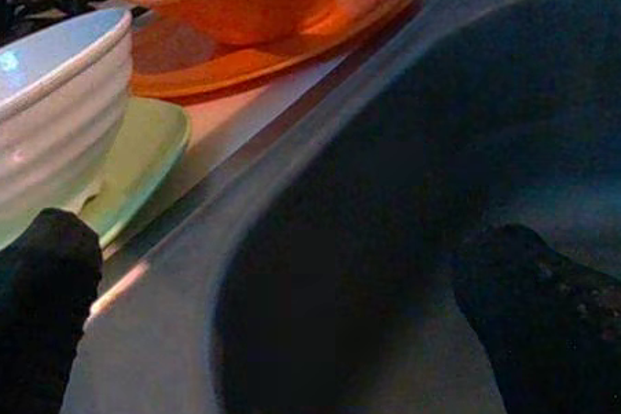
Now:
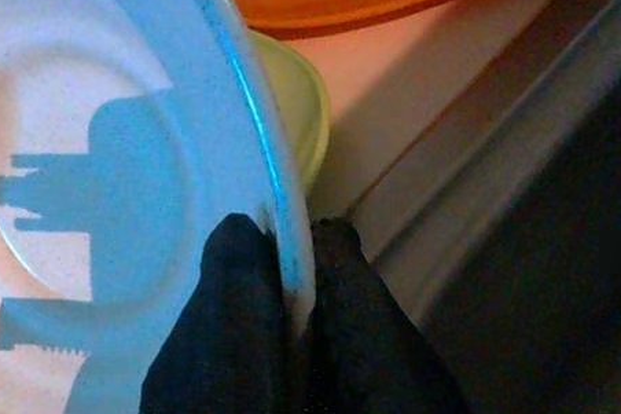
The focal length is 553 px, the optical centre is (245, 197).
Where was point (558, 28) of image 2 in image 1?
[324, 91]
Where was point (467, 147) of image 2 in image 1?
[274, 144]
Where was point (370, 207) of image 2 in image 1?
[217, 174]
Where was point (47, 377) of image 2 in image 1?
hidden
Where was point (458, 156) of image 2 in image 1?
[269, 148]
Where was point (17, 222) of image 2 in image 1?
out of view
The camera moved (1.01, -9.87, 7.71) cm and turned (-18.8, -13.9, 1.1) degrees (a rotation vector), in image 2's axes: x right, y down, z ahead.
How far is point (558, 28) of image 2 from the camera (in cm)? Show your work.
Match in image 1: (324, 91)
Lens distortion: small
With the camera's turn undone = (324, 91) rotated by (18.8, 13.9, -1.1) degrees = (487, -139)
Parallax in y = -139 − 28 = -167 px
Pixels from centre = -139 − 197 = -336 px
Depth = (focal length × move down − pixels from centre × move ahead) / parallax = (553 × (-9.87) − (-336) × 7.71) / (-167) = (-5458.11 − (-2590.56)) / (-167) = -2867.55 / (-167) = 17.2 cm
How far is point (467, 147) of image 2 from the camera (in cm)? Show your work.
Match in image 1: (274, 144)
Lens distortion: small
With the camera's turn undone = (274, 144) rotated by (18.8, 13.9, -1.1) degrees = (421, -63)
Parallax in y = -63 − 147 = -210 px
Pixels from centre = -63 − 197 = -260 px
Depth = (focal length × move down − pixels from centre × move ahead) / parallax = (553 × (-9.87) − (-260) × 7.71) / (-210) = (-5458.11 − (-2004.6)) / (-210) = -3453.51 / (-210) = 16.4 cm
